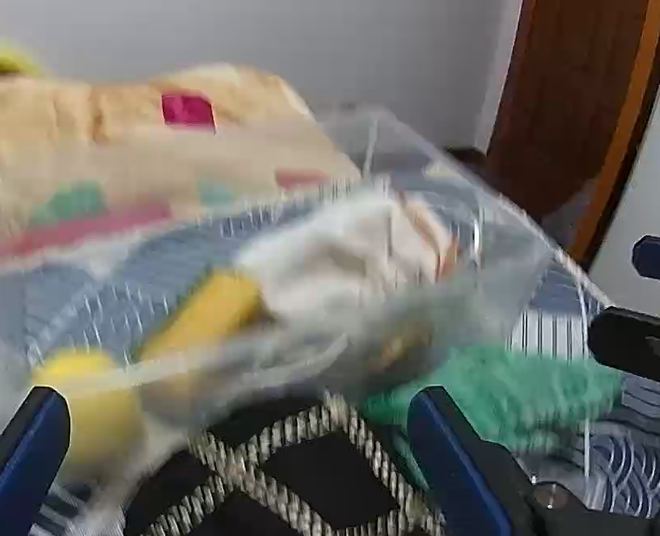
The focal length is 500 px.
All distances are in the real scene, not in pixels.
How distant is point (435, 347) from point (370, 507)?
10.1 cm

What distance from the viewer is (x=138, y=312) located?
0.838 ft

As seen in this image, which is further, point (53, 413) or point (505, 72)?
point (505, 72)

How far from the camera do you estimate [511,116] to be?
2.238 metres

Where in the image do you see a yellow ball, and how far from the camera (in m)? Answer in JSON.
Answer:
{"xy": [95, 401], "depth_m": 0.146}

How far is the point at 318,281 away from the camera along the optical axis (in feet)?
0.767

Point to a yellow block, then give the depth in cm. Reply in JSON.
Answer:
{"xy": [206, 313], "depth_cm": 21.3}

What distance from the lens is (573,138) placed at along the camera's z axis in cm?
194.4

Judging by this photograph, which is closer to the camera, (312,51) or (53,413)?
(53,413)

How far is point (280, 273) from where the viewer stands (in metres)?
0.244

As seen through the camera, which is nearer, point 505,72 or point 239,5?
point 239,5

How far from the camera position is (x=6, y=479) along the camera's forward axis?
6.8cm

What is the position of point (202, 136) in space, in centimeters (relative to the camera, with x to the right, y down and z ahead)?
(-7.3, -7.8, 27.7)

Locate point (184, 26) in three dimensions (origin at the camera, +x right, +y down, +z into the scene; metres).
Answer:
(-0.435, -0.767, 1.386)

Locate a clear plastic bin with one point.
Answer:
(410, 191)

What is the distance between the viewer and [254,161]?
0.306 meters

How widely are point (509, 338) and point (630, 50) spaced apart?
6.321ft

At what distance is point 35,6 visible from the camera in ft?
3.581

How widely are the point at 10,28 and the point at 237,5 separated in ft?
2.380
